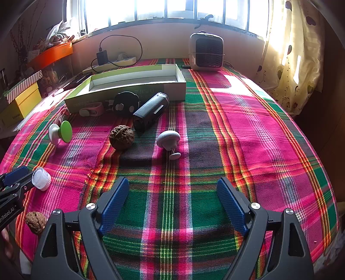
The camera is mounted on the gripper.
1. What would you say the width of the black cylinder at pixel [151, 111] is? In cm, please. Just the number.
2.8
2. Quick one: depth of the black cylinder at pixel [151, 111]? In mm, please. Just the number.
165
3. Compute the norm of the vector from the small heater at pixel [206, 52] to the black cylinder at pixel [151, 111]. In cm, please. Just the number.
31.5
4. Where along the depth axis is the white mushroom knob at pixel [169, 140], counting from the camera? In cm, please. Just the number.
13.5
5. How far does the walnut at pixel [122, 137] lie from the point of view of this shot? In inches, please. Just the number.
5.4
